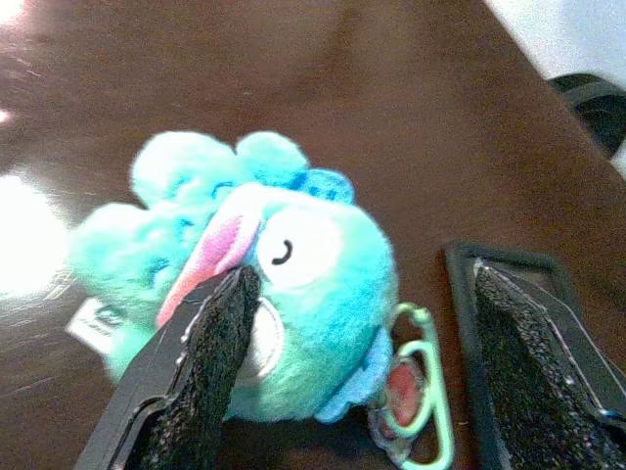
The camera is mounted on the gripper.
How far from the camera would you say the surface at [118, 249] is? Roughly is fine.
Answer:
Estimated at 0.10 m.
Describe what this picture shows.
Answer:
A fluffy turquoise plush toy with a pink stripe and a pale green clip lies on a shiny dark brown table next to a black rectangular object, with two dark gripper fingers reaching in from the bottom.
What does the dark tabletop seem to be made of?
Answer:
Dark brown wood, with a glossy finish
distance the surface at [360, 213] and the fluffy turquoise plush keychain located at [285, 295]
Roughly is fine.
Answer:
Best guess: 0.03 m.
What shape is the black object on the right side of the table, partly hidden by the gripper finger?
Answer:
Rectangular, with rounded corners
